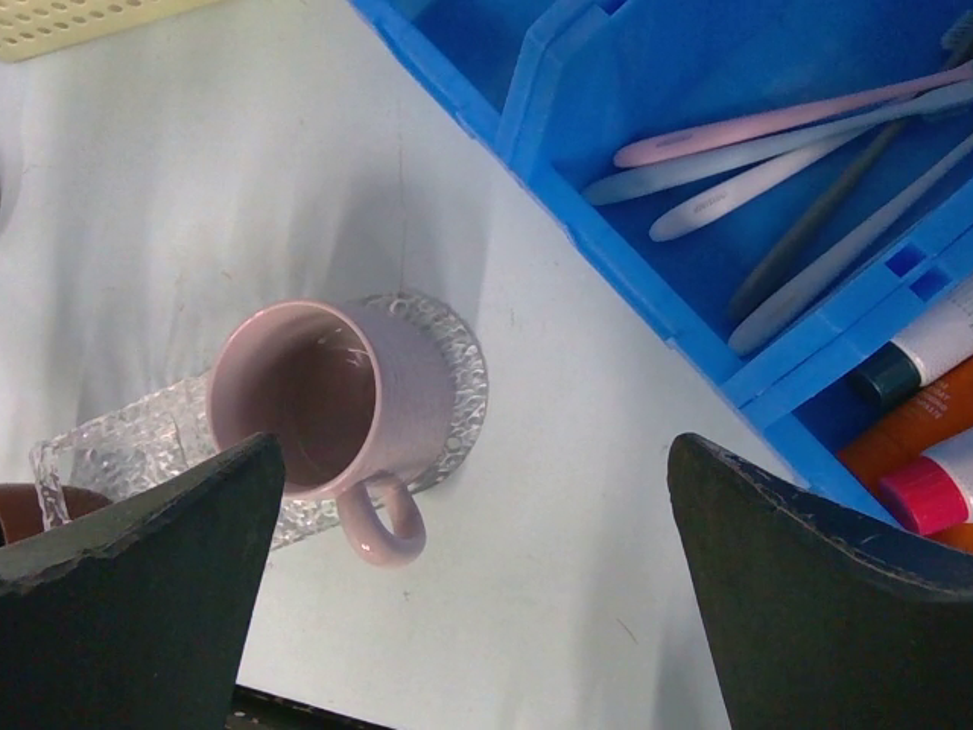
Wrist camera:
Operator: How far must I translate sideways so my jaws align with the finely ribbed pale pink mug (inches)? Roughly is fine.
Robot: 3 inches to the left, roughly.
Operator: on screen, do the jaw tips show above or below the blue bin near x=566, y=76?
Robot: In the picture, the jaw tips are below the blue bin near x=566, y=76.
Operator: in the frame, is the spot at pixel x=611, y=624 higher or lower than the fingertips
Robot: The spot at pixel x=611, y=624 is lower in the frame.
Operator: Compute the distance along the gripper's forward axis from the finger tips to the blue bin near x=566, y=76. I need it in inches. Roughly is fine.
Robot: 7 inches.
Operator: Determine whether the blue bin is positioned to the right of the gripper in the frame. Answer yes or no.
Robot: Yes
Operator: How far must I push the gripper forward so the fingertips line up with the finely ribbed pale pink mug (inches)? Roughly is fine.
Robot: Estimated 6 inches.
